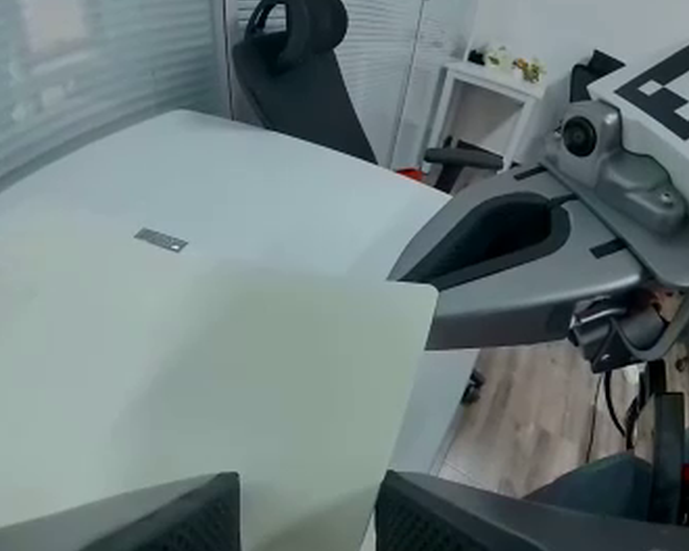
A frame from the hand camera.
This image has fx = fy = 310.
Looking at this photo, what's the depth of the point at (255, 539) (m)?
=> 0.077
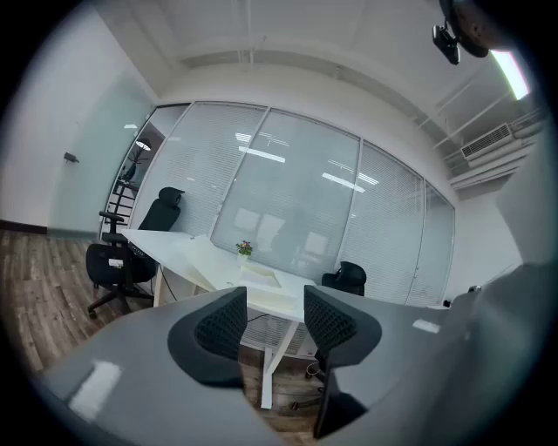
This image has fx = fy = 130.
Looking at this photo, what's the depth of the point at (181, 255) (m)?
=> 0.568
